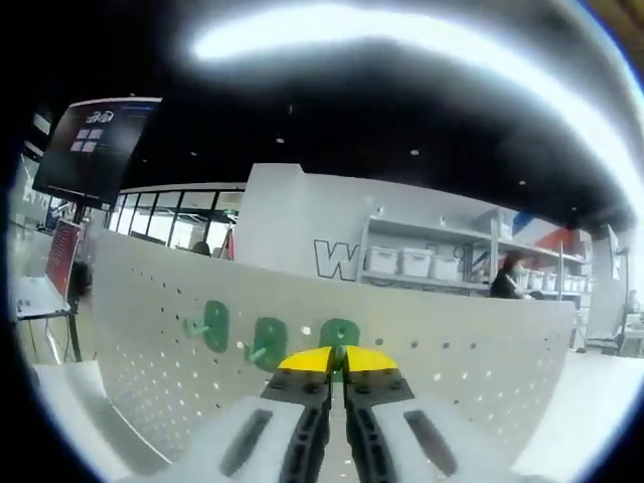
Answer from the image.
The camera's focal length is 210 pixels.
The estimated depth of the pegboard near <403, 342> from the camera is 0.13 m.
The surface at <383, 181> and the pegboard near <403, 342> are 2.89 m apart.
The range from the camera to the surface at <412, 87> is 1.41 m.
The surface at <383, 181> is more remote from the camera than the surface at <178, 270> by 2.63 m.
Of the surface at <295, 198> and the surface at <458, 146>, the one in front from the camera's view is the surface at <458, 146>.
